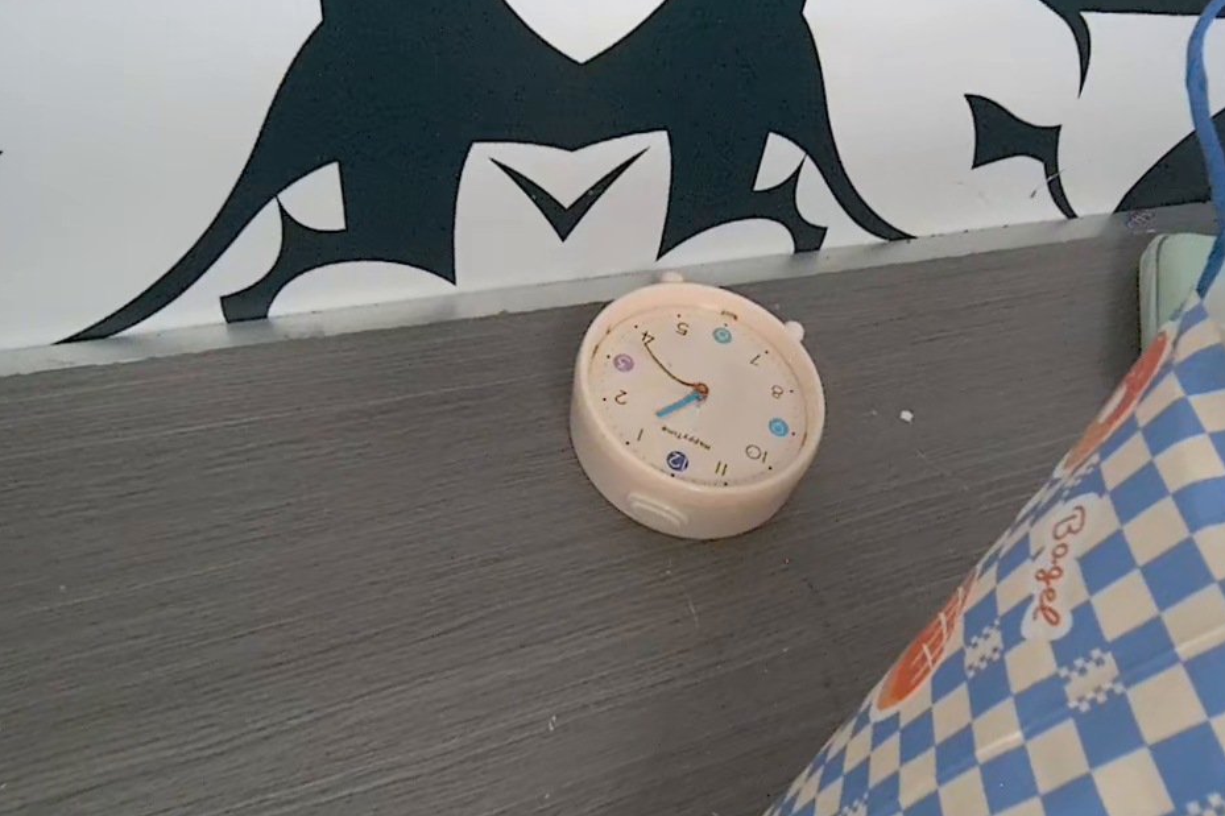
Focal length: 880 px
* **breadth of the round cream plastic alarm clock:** 122 millimetres
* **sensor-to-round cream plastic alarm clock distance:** 433 millimetres
